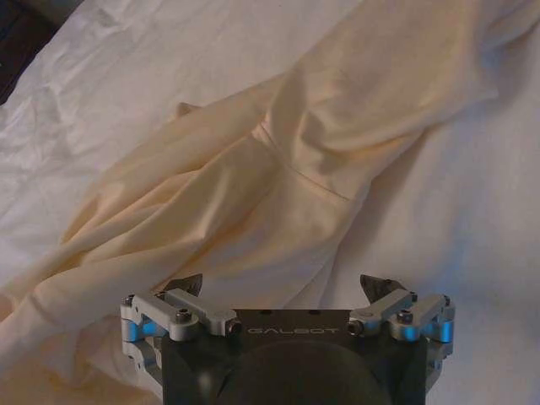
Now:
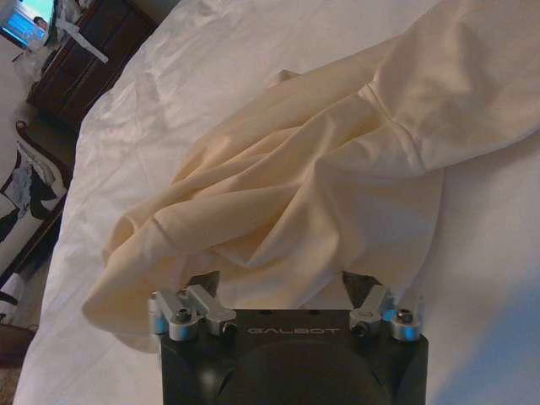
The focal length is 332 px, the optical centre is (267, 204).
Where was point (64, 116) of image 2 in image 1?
out of view
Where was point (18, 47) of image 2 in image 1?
out of view
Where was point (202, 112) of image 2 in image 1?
[108, 137]
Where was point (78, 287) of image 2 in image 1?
out of view
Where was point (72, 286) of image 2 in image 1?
out of view
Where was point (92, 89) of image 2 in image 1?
out of view
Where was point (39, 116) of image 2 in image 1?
out of view
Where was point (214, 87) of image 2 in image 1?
[119, 109]
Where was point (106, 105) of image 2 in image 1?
[0, 122]
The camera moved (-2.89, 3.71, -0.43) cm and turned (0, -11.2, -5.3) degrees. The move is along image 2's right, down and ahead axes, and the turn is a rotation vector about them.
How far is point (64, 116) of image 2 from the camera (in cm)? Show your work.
Match in image 1: out of view, so can't triangulate
Depth ~ 281.1 cm
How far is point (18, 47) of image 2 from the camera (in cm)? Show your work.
Match in image 1: out of view, so can't triangulate
Depth ~ 281.8 cm
